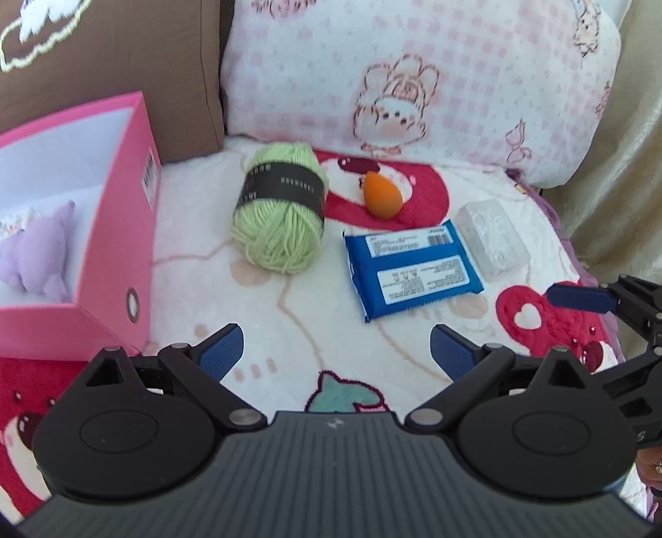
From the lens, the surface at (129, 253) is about 19 centimeters away.
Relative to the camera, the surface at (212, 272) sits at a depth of 25 centimeters.
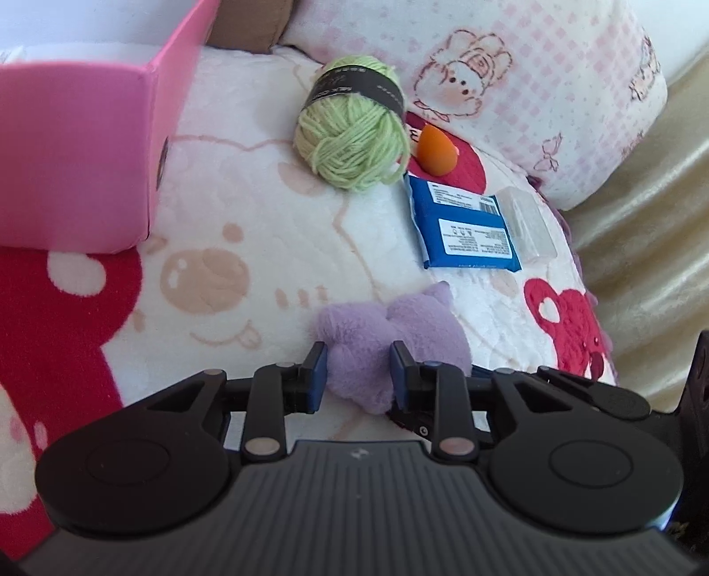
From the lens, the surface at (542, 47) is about 29 centimeters away.
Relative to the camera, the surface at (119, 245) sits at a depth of 13 centimeters.
